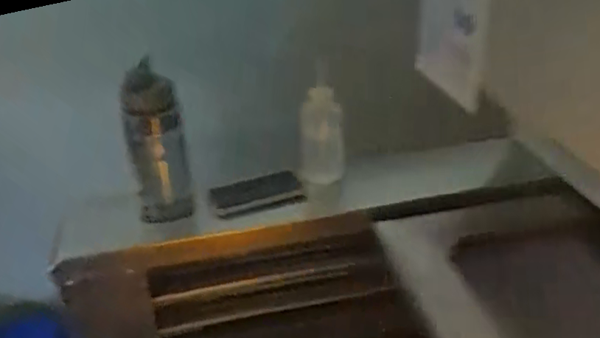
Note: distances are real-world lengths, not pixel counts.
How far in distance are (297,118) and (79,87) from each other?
0.379 metres

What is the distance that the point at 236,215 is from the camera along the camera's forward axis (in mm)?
979

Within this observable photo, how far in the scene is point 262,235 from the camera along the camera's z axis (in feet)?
3.176

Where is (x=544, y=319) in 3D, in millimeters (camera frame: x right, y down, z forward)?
(424, 260, 1004)

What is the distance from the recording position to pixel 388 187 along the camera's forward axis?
4.392 ft

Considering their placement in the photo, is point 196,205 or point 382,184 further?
point 382,184

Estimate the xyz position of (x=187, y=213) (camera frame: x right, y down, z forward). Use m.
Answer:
(-0.185, 0.073, 0.952)

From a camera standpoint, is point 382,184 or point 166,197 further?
point 382,184

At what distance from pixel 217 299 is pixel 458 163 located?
0.551 meters

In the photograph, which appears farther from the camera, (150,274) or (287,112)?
(287,112)

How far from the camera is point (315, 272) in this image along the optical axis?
101.6 centimetres

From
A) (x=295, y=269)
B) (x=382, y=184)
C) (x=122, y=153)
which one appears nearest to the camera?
(x=122, y=153)

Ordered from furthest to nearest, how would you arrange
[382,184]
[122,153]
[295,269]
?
[382,184], [295,269], [122,153]

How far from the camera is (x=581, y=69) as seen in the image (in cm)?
55.8

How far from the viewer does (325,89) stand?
901 millimetres

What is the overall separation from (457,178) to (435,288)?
0.330 m

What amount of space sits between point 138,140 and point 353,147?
19.53 inches

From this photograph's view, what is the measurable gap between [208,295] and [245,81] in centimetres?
44.7

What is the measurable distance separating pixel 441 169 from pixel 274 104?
1.262ft

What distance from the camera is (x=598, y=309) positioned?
0.946m

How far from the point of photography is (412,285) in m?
0.989

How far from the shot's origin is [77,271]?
0.915 metres

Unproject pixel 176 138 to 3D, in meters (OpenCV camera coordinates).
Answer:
(-0.202, -0.050, 0.946)
